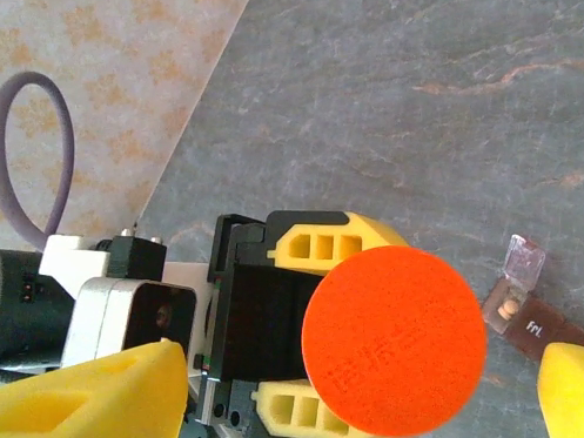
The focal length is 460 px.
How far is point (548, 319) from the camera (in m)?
0.33
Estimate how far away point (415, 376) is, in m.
0.12
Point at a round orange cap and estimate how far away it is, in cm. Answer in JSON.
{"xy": [395, 328], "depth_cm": 12.2}
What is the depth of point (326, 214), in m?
0.20
